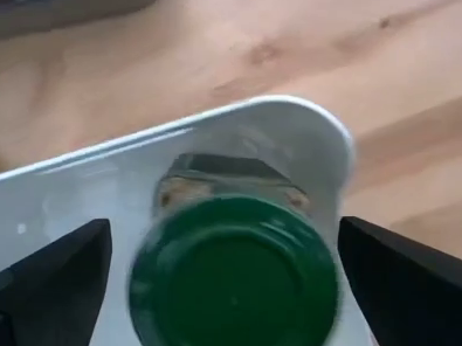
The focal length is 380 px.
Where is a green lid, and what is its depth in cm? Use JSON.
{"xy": [234, 289], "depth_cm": 8.1}
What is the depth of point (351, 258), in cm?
9.5
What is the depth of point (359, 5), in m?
0.17
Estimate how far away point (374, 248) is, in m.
0.08
